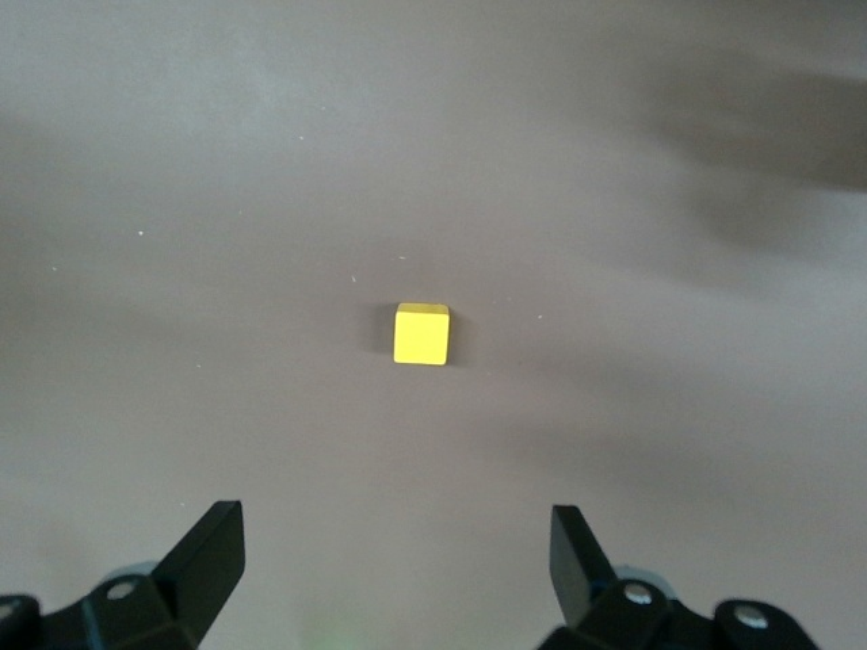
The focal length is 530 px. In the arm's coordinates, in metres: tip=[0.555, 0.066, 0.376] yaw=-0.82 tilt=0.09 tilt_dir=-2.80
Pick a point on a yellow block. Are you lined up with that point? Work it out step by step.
Yellow block: pixel (420, 324)
Where the gripper would land: (434, 320)
Gap right in the image ≈ -0.013 m
Gap up in the image ≈ -0.003 m
Image right, in the arm's axes = (cos(yaw), sin(yaw)) = (cos(-0.82), sin(-0.82)) = (0.682, -0.731)
Image up, in the arm's axes = (-sin(yaw), cos(yaw)) = (0.731, 0.682)
Move = gap right × image right + gap up × image up = -0.013 × (0.682, -0.731) + (-0.003) × (0.731, 0.682) = (-0.011, 0.007) m
New position = tip + move = (0.555, 0.066) + (-0.011, 0.007) = (0.544, 0.073) m
Length of the move = √((-0.011)² + 0.007²) = 0.013 m
Lined up (within 0.02 m)? 0.013 < 0.02, so yes
